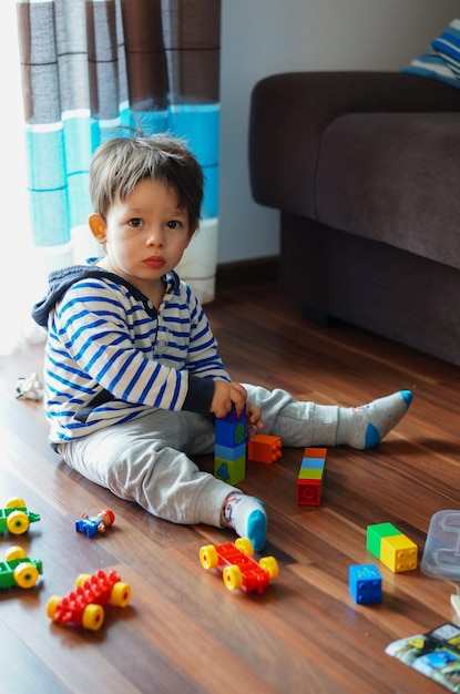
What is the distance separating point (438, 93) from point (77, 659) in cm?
166

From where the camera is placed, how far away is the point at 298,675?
42.4 inches

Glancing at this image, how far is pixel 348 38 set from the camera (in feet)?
8.61

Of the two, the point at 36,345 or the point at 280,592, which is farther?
the point at 36,345

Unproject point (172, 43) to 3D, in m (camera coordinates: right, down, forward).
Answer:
(-0.12, -0.65, 2.19)

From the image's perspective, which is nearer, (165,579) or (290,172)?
(165,579)

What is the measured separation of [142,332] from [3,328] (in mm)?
632

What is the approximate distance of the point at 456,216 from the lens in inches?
70.2

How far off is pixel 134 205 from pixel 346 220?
63 cm

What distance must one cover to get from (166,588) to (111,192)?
603mm

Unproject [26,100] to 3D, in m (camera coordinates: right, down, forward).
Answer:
(-0.40, -0.48, 2.00)

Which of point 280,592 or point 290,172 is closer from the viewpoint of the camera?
point 280,592

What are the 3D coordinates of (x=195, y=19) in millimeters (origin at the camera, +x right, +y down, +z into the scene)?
(-73, -696, 2174)

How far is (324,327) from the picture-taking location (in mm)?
2299

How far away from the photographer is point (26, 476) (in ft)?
5.11

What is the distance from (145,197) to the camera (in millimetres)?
1503

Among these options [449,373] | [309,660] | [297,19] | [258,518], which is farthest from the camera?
[297,19]

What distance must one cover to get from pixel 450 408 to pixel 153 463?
2.20 ft

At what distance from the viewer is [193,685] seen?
1.06 metres

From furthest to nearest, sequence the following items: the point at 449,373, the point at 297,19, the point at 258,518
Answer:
the point at 297,19, the point at 449,373, the point at 258,518

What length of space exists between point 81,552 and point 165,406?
26 cm

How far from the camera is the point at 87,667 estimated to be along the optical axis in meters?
1.08

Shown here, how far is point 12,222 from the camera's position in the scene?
2.09 m
